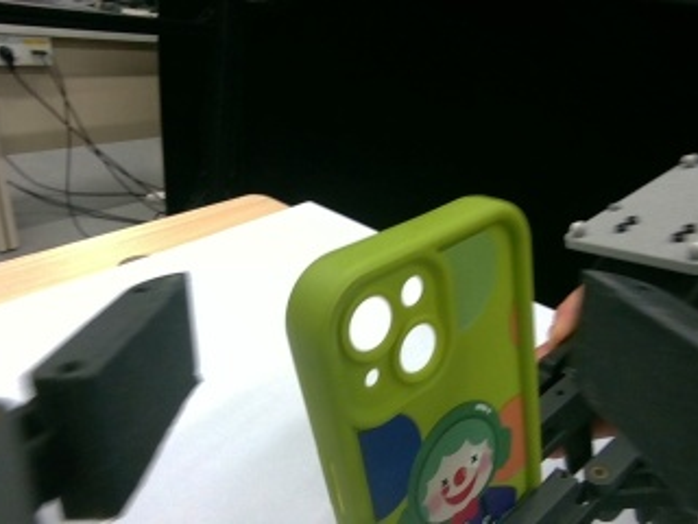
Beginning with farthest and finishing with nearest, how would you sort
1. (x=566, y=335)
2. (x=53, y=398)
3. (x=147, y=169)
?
(x=147, y=169) → (x=566, y=335) → (x=53, y=398)

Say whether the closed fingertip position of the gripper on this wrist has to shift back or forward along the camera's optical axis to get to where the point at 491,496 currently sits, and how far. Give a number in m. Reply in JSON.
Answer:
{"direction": "forward", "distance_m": 0.041}

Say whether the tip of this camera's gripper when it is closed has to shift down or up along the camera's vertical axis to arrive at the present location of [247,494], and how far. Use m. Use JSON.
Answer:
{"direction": "down", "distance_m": 0.127}

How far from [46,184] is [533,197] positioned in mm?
1934

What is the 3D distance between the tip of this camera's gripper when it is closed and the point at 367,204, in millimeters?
1193

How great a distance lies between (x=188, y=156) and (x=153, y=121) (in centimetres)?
48.0

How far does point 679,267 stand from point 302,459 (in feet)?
0.766

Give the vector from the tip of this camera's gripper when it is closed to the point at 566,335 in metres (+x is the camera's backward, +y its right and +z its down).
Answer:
(-0.120, 0.099, 0.028)

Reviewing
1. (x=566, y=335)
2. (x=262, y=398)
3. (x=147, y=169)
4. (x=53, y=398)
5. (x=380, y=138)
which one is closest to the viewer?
(x=53, y=398)

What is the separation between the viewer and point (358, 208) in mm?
1317

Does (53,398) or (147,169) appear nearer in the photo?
(53,398)

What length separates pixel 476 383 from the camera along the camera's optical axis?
0.138 m

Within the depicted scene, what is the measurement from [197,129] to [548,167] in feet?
3.279

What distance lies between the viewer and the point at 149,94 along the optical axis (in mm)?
1733

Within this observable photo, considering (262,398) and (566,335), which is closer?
(566,335)

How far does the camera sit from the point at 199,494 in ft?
0.873

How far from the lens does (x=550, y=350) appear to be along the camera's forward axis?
0.751 feet

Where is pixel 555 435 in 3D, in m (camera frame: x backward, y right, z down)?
(-0.200, 0.087, 0.074)

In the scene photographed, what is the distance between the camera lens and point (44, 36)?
1.371 meters

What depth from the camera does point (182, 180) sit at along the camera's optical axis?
1.472 metres

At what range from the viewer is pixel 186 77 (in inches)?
52.17

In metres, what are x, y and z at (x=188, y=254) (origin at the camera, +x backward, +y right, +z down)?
(-0.487, -0.165, -0.008)

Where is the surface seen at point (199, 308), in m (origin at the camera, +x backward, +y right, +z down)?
(-0.420, -0.133, 0.042)

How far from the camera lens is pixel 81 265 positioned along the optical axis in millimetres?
466

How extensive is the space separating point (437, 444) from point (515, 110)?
3.224 feet

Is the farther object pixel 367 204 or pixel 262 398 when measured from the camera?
pixel 367 204

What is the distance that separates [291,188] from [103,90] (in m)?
0.765
